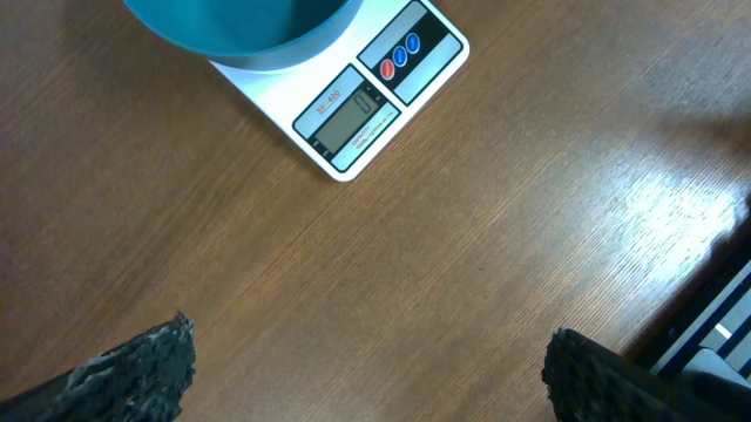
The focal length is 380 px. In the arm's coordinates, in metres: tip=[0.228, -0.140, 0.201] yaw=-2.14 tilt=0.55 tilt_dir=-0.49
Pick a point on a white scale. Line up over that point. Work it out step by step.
White scale: pixel (343, 100)
Spot straight below the gripper: (387, 277)
Error right in the image ≈ -0.036 m
Error up in the image ≈ 0.137 m
Image right, in the arm's axes = (cos(yaw), sin(yaw)) = (cos(-2.14), sin(-2.14)) = (-0.539, -0.842)
Image up, in the arm's axes = (-sin(yaw), cos(yaw)) = (0.842, -0.539)
Move = error right × image right + error up × image up = -0.036 × (-0.539, -0.842) + 0.137 × (0.842, -0.539) = (0.135, -0.044) m
New position = tip + move = (0.228, -0.140) + (0.135, -0.044) = (0.363, -0.184) m
Length of the move = √(0.135² + (-0.044)²) = 0.142 m
Lined up before the move (within 0.02 m)? 0.142 ≥ 0.02, so no
